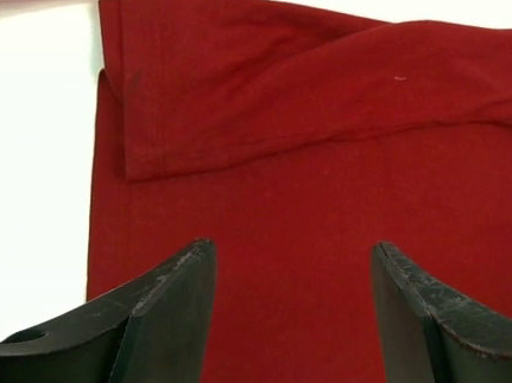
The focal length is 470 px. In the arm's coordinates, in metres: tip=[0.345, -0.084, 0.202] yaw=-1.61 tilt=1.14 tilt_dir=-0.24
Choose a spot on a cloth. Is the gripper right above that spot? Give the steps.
Cloth: at (299, 135)
Spot straight below the gripper: (197, 272)
Gap right in the image ~ 0.070 m
Gap up in the image ~ 0.103 m
Image right, in the arm's axes = (cos(yaw), sin(yaw)) = (cos(-1.61), sin(-1.61)) = (-0.039, -0.999)
Image up, in the arm's axes = (-sin(yaw), cos(yaw)) = (0.999, -0.039)
Move = gap right * image right + gap up * image up = 0.070 * (-0.039, -0.999) + 0.103 * (0.999, -0.039) = (0.100, -0.074) m
Goal = tip + move = (0.345, -0.084) + (0.100, -0.074) = (0.445, -0.158) m
Distance to move = sqrt(0.100**2 + (-0.074)**2) = 0.124 m
Lined up (within 0.02 m)? 0.124 >= 0.02, so no
